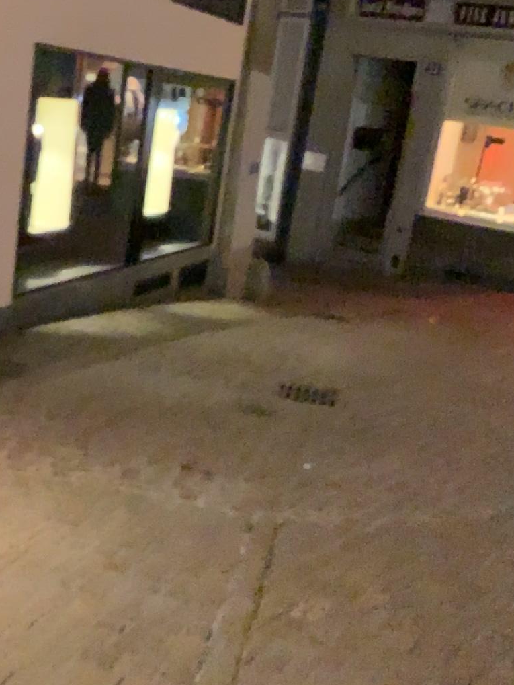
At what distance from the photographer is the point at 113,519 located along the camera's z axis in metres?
3.99

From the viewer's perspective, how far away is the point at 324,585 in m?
3.61

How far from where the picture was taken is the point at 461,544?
415cm

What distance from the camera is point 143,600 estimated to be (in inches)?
129

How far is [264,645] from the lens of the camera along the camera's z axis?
3072 mm

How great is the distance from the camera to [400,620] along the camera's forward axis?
336cm

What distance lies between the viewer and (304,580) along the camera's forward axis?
3639mm
